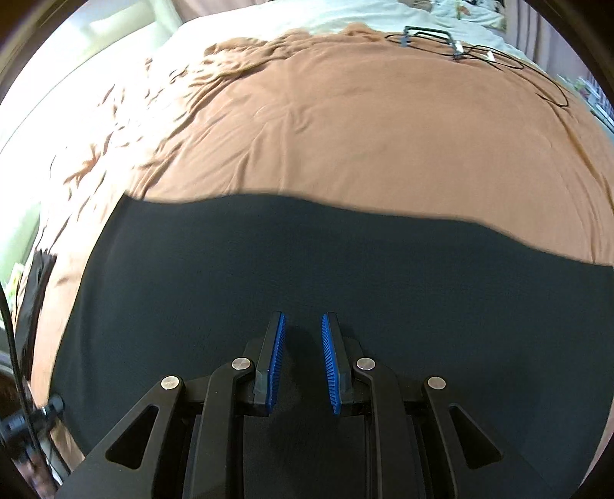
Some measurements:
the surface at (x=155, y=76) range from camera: 53.2 cm
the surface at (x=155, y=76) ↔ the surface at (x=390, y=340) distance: 96.4 cm
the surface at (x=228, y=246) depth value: 17.0 cm
